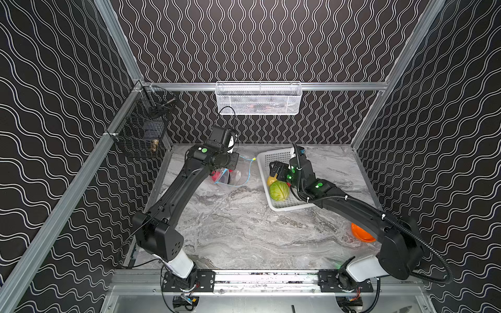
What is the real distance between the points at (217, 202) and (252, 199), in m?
0.177
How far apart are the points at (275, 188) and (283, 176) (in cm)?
19.0
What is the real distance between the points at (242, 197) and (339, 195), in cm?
53.6
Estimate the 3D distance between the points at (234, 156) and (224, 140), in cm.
11.2
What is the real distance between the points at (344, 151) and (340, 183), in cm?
25.6
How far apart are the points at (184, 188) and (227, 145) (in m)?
0.214
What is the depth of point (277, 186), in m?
0.928
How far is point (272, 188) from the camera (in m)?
0.948
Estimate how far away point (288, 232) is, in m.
0.885
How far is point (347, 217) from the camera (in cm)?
62.7
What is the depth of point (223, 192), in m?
1.015
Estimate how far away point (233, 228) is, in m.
0.897
